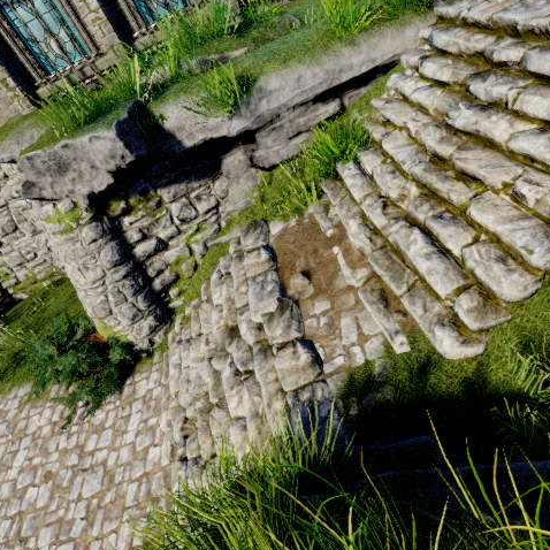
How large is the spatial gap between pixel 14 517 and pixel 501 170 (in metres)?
9.32

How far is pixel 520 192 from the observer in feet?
11.0

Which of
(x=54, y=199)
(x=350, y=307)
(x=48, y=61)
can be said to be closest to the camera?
(x=350, y=307)

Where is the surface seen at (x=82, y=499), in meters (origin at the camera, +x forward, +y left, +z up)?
(6.30, 3.34, -3.93)

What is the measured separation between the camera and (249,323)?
5320 mm

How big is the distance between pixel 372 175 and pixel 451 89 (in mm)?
1429

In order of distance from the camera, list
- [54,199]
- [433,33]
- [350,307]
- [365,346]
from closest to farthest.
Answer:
[365,346] → [350,307] → [433,33] → [54,199]

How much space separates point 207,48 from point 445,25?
4180 mm

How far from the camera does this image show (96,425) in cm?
735

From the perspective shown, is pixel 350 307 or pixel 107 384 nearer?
pixel 350 307

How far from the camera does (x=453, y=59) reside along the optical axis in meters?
5.12

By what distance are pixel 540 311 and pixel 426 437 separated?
1.43m

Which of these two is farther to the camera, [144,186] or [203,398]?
[144,186]

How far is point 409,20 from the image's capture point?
19.3ft

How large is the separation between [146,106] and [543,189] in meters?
6.43

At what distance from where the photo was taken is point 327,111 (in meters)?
6.45

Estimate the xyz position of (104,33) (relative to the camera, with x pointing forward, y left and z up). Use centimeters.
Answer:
(949, 410, 578)

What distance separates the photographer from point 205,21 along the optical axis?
24.4 ft

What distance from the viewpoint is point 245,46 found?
23.2 feet

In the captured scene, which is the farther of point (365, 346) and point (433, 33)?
point (433, 33)

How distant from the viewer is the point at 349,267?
16.2 ft

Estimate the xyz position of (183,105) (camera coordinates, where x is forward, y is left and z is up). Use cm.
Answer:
(665, 157, 291)

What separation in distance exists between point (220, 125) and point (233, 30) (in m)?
2.44
